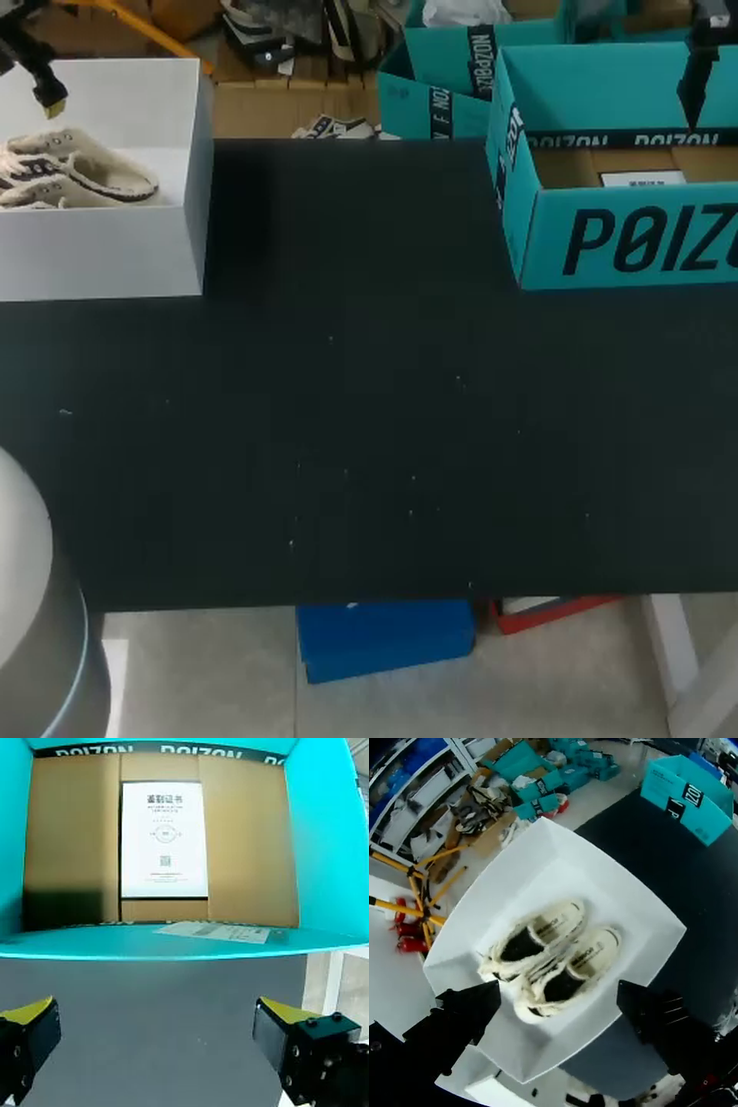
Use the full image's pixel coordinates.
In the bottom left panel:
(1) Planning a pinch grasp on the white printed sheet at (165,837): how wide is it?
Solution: ~112 mm.
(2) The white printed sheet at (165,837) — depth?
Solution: ~348 mm.
